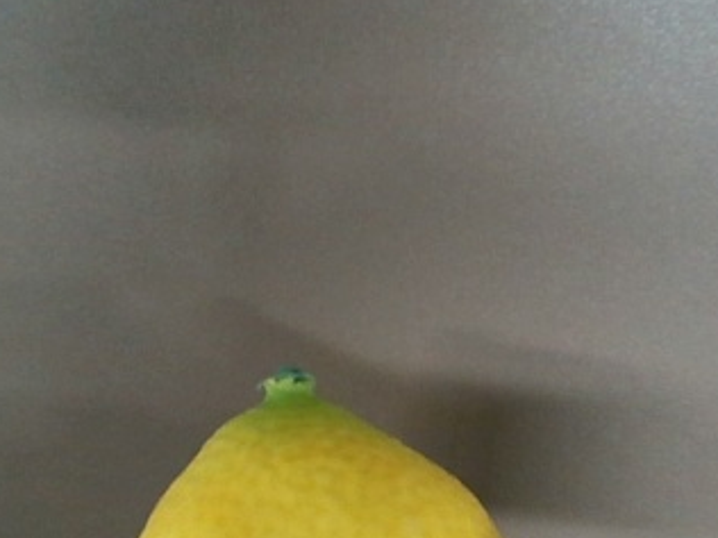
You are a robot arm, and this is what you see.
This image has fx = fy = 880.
In camera coordinates, the spot at pixel (153, 207) has a depth of 169 mm.
In camera coordinates, the spot at pixel (35, 314) has a depth of 179 mm.
In camera coordinates, the spot at pixel (569, 364) has a depth of 170 mm.
In camera coordinates, the spot at pixel (335, 191) has a depth of 165 mm.
In camera coordinates, the spot at pixel (205, 103) has a depth of 162 mm.
In camera coordinates, the spot at pixel (669, 48) has a depth of 150 mm.
